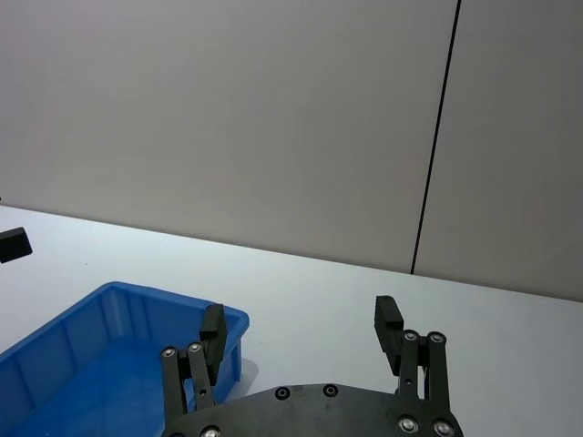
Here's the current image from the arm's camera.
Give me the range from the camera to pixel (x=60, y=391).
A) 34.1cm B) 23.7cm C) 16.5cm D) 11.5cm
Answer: A
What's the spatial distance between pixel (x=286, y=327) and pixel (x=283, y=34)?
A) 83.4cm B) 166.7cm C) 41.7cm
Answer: C
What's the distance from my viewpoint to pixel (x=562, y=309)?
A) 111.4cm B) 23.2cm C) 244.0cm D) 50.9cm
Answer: D
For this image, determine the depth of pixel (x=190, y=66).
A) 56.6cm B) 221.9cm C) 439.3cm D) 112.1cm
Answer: A
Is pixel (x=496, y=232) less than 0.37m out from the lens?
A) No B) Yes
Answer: A
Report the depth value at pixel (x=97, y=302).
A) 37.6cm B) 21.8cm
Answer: A
